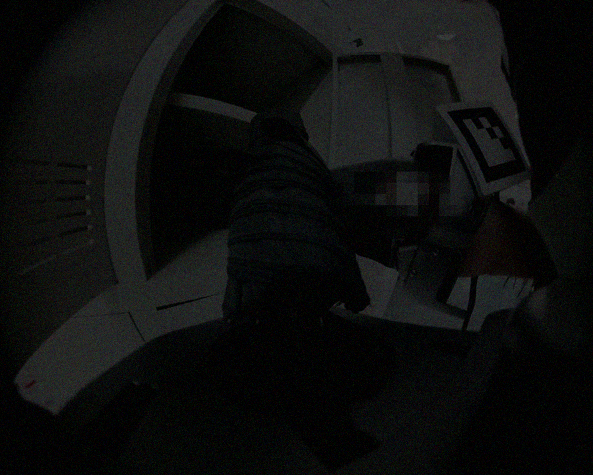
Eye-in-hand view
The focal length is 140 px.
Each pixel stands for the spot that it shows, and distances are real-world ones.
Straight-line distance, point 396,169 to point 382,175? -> 1 centimetre
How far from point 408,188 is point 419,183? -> 1 centimetre
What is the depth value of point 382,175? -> 8 centimetres
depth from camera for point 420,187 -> 7 centimetres
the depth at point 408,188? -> 8 centimetres
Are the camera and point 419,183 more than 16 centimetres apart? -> No
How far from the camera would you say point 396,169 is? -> 8 centimetres
